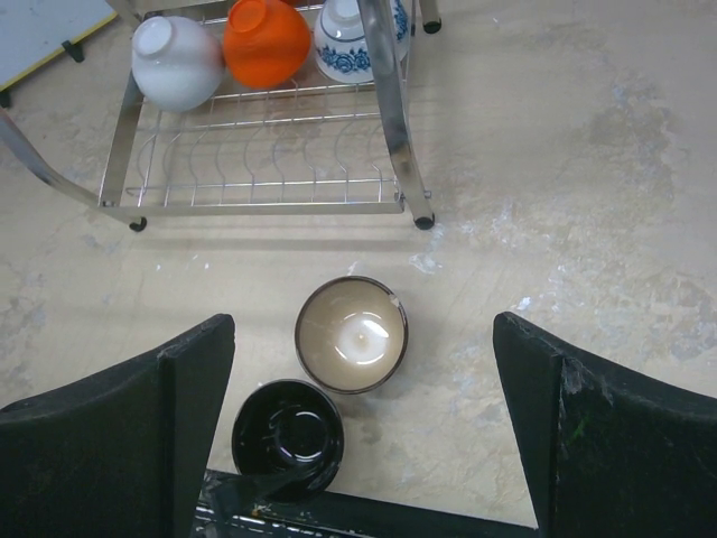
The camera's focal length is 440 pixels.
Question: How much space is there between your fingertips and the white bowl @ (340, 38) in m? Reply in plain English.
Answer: The distance from the fingertips to the white bowl @ (340, 38) is 0.417 m.

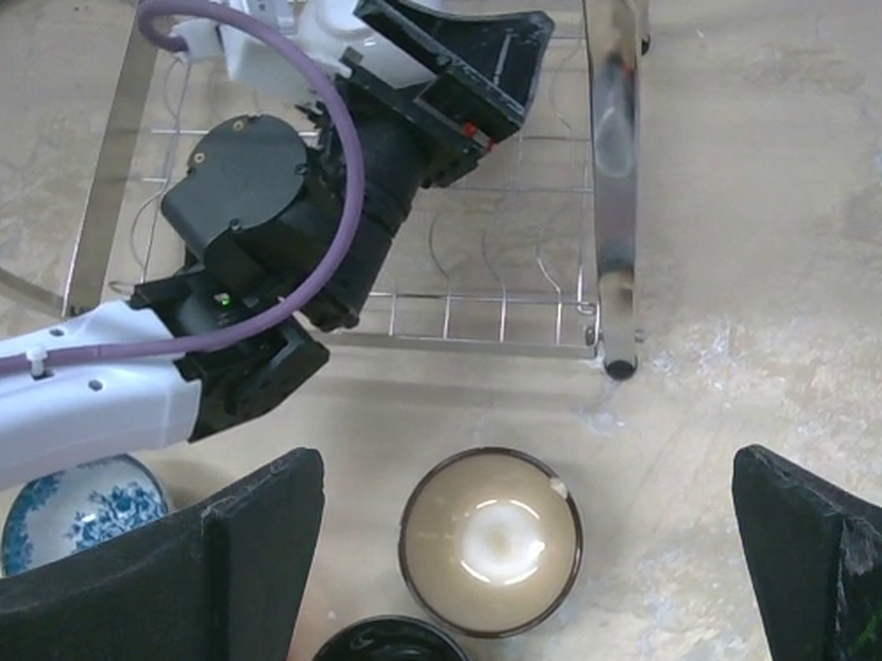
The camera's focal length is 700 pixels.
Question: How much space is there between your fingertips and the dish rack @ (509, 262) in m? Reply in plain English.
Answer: The distance from the fingertips to the dish rack is 0.386 m.

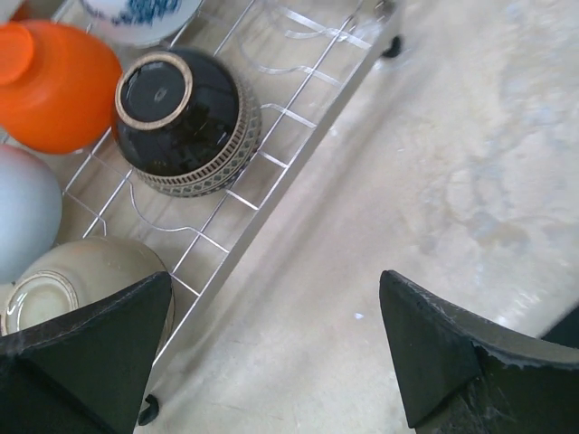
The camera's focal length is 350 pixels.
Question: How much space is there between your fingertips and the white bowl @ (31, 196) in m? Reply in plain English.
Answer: The distance from the fingertips to the white bowl @ (31, 196) is 0.227 m.

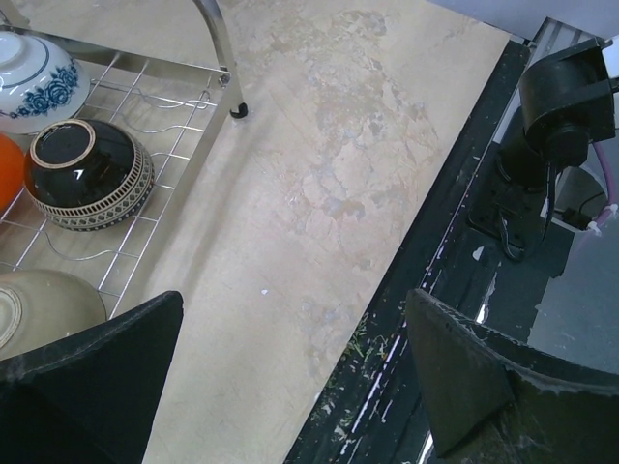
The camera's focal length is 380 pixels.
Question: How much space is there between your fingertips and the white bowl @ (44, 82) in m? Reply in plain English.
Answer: The distance from the fingertips to the white bowl @ (44, 82) is 0.394 m.

